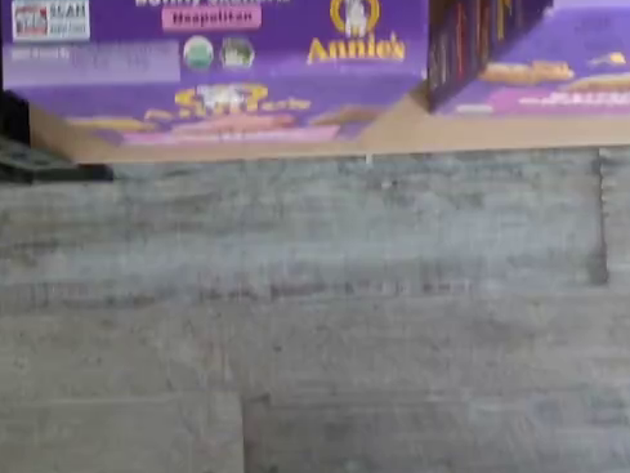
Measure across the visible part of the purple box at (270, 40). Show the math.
Physical span ≈ 13.4 cm
Edges: (5, 45), (427, 38)
Span in pixels = √((427 - 5)² + (45 - 38)²) = 422 px
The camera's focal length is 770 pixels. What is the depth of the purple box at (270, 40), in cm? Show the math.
Distance = focal length × physical span / span in pixels = 770 × 13.4 / 422 = 24.5 cm
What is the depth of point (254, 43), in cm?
24.6
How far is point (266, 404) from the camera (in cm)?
51.2
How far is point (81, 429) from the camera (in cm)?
51.7
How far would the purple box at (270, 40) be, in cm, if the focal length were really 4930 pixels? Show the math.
Distance = focal length × physical span / span in pixels = 4930 × 13.4 / 422 = 156.5 cm
